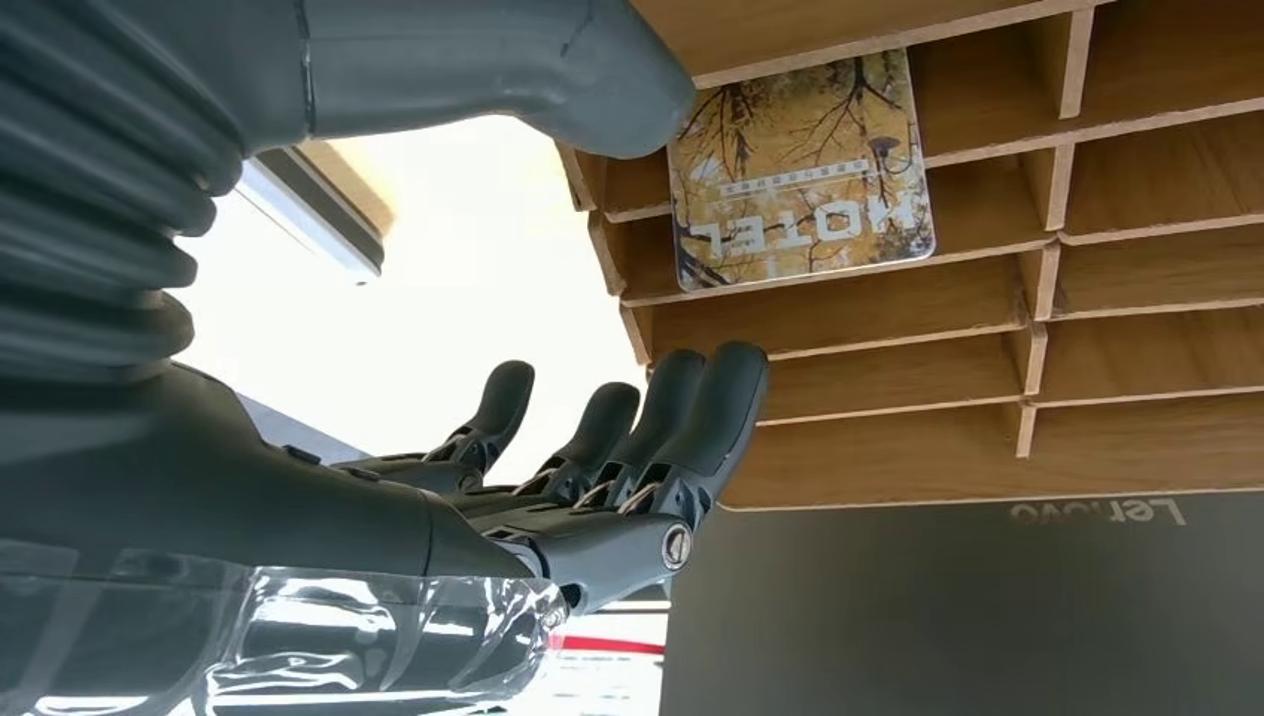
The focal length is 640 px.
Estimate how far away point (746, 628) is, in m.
0.269
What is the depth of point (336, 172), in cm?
27.8
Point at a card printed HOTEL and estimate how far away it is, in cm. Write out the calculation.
Pixel: (799, 167)
Edges: (670, 192), (919, 152)
Apparent span = √((919 - 670)² + (192 - 152)²) = 252 px
True span ≈ 5.3 cm
Distance from the camera = focal length × true span / apparent span = 640 × 5.3 / 252 = 13.5 cm
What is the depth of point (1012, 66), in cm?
13.9
